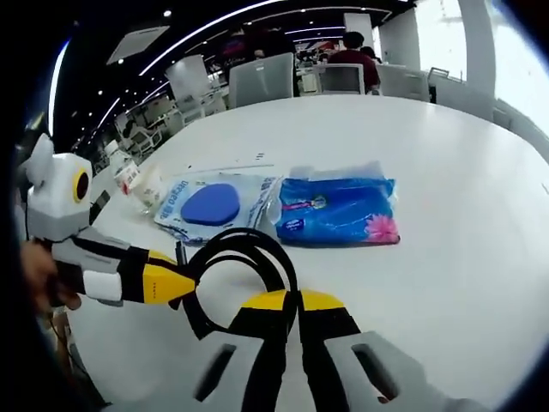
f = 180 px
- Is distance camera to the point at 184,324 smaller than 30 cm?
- yes
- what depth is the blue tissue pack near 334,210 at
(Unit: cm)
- About 18.5 cm.
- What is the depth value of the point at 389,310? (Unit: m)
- Around 0.130 m.
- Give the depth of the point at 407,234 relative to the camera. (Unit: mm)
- I'd say 179 mm.
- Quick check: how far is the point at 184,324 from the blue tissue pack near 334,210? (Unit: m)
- Close to 0.211 m.
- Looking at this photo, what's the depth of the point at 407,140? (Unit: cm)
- Roughly 32.8 cm from the viewpoint.
